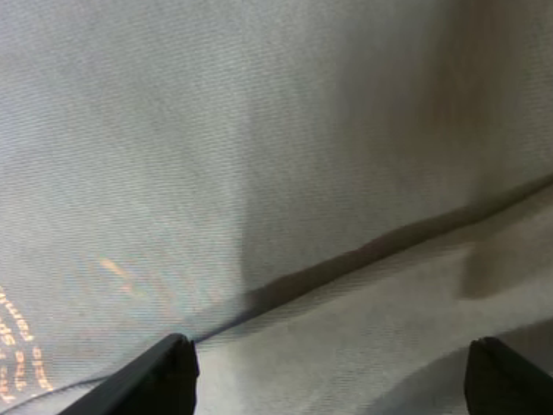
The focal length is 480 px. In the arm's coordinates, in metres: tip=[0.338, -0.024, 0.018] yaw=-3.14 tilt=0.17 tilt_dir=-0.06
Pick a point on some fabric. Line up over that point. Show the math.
Fabric: pixel (304, 100)
Where the gripper would land: (348, 282)
Error right in the picture ≈ -0.010 m
Error up in the picture ≈ 0.045 m
Picture right, in the arm's axes = (cos(yaw), sin(yaw)) = (cos(-3.14), sin(-3.14)) = (-1.000, -0.002)
Picture up, in the arm's axes = (-sin(yaw), cos(yaw)) = (0.002, -1.000)
Move = error right * picture right + error up * picture up = -0.010 * (-1.000, -0.002) + 0.045 * (0.002, -1.000) = (0.010, -0.045) m
New position = tip + move = (0.338, -0.024) + (0.010, -0.045) = (0.348, -0.069) m
Distance to move = sqrt(0.010^2 + (-0.045)^2) = 0.046 m
Lined up before the move (within 0.02 m)? 0.046 >= 0.02, so no
